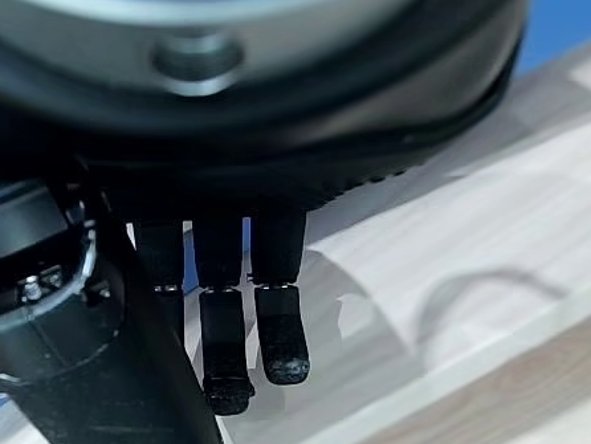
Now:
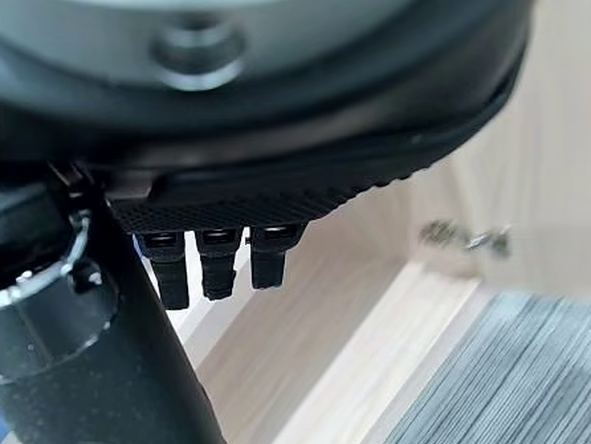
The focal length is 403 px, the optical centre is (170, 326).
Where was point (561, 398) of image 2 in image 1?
out of view
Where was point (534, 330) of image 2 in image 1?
out of view
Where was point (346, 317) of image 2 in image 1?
out of view
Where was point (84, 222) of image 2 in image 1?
on the gripper
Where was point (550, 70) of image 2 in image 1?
out of view
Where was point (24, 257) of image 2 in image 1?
on the gripper
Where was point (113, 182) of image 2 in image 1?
on the gripper
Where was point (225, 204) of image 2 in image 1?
on the gripper
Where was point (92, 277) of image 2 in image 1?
moved
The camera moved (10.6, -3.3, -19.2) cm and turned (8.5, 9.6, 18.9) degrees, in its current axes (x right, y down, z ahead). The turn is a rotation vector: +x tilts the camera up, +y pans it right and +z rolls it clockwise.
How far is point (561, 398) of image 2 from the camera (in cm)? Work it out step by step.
Same point in image 1: out of view, so can't triangulate
Depth by eye: about 47.7 cm
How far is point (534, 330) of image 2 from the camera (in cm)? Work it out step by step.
Same point in image 1: out of view, so can't triangulate
Depth by eye: about 51.8 cm
